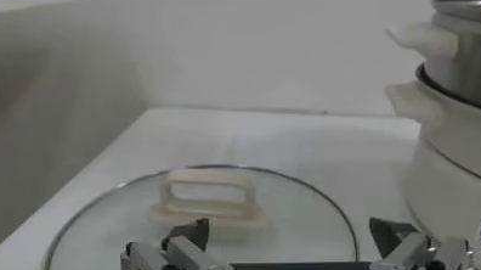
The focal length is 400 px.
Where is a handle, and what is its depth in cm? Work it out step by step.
Position in the image: (420, 37)
Edge pixels: (399, 28), (456, 53)
Span in pixels = sqrt((456 - 399)^2 + (53 - 28)^2) = 62 px
Real span: about 5.5 cm
Depth = focal length * real span / span in pixels = 400 * 5.5 / 62 = 35.5 cm
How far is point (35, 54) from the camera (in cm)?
72.0
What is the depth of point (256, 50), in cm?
68.9
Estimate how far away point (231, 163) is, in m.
0.536
